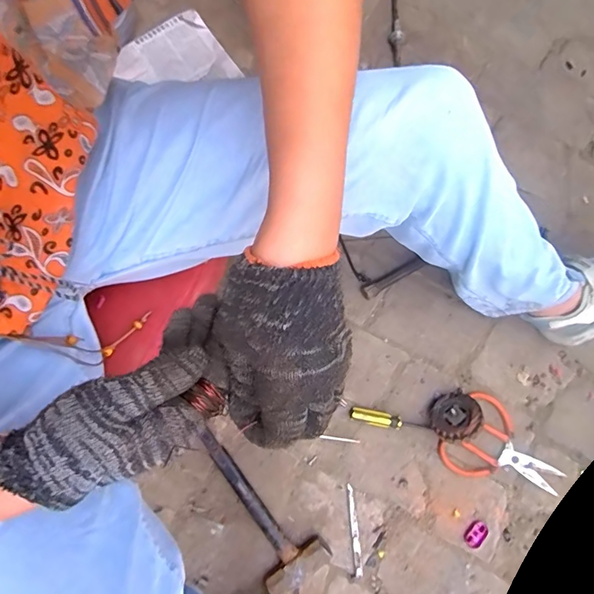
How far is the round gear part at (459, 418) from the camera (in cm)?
68.8
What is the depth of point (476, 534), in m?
0.694
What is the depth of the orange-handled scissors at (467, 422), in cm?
71.2
